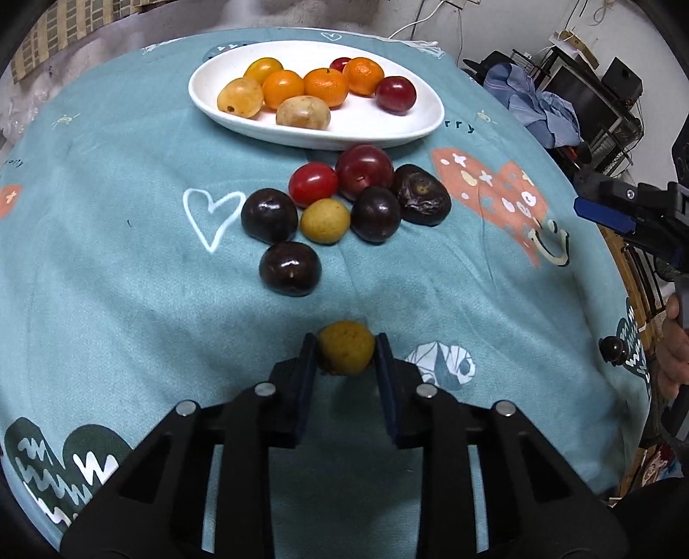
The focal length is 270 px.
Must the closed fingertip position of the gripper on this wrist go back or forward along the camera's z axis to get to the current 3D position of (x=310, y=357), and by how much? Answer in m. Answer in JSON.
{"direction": "back", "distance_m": 0.032}

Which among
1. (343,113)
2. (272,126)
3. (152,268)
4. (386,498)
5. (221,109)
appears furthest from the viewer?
(343,113)

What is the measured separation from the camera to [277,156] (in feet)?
0.58

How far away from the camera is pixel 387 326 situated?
0.14m

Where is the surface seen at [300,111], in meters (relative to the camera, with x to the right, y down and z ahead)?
(-0.031, -0.115, 0.161)

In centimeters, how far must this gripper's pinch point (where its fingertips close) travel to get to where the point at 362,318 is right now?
1.6

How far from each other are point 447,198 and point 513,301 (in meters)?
0.09

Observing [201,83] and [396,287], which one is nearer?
[396,287]

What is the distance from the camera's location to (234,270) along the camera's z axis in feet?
0.44

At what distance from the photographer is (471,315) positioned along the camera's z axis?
151 mm

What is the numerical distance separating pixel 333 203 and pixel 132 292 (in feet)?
0.41

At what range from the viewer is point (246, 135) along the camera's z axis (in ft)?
0.53

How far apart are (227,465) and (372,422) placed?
8.6cm

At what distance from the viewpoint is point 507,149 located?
26.4cm

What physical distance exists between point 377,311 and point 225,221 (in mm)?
102

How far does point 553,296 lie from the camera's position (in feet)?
0.58

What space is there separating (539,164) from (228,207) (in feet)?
1.26

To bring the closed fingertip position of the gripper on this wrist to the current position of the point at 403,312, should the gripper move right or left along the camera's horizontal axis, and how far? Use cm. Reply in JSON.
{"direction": "right", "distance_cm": 3.3}

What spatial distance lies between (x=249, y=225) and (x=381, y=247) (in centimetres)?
7.8

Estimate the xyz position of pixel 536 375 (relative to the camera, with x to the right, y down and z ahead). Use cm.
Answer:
(13.8, 7.3, 14.2)

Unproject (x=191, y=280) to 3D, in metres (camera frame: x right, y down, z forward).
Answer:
(-0.082, 0.004, 0.125)

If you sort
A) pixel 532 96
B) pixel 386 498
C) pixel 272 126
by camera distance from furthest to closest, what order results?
pixel 532 96, pixel 272 126, pixel 386 498

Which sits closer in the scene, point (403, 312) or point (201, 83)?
point (403, 312)

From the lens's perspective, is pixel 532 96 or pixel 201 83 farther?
pixel 532 96

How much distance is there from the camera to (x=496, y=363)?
0.14m

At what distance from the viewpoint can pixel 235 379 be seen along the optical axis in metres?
0.11

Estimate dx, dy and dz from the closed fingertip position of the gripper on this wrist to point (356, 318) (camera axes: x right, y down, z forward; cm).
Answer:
(0.7, -1.1, 0.6)
